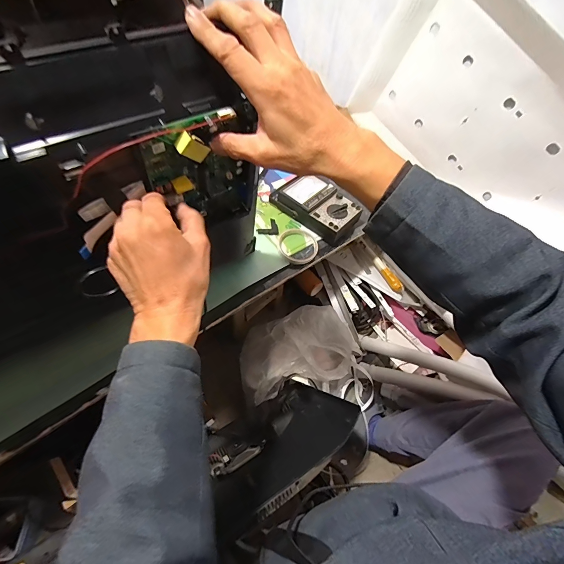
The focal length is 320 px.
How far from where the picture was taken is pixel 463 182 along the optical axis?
72.6 cm

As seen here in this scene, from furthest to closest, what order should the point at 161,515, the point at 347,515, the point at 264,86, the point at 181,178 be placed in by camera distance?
1. the point at 347,515
2. the point at 181,178
3. the point at 264,86
4. the point at 161,515

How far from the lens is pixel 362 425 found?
0.70 metres

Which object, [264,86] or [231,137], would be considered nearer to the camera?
[264,86]

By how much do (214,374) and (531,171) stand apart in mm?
792

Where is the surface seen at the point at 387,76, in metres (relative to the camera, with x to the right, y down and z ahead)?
(0.241, -0.470, 0.731)

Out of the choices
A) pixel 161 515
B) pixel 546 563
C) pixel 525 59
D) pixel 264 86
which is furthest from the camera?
pixel 525 59

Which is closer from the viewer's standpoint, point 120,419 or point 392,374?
point 120,419

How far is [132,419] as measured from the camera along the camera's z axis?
9.68 inches

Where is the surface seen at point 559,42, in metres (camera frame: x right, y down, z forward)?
(0.410, -0.354, 0.473)

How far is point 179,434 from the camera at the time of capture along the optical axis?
256 mm

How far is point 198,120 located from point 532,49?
0.58m

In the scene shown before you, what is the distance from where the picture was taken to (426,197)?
0.28 meters

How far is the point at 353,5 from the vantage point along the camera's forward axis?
28.01 inches

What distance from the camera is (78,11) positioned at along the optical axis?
1.14m

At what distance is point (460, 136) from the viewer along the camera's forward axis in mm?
681

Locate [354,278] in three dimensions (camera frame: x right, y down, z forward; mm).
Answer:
(196, -10, 865)

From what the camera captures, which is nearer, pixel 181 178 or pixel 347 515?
pixel 181 178

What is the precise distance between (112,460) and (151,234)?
6.98 inches

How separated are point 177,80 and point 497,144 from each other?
25.13 inches

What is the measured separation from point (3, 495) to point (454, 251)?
0.87 metres

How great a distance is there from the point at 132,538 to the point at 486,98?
0.82 metres

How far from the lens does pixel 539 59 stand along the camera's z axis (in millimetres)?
516
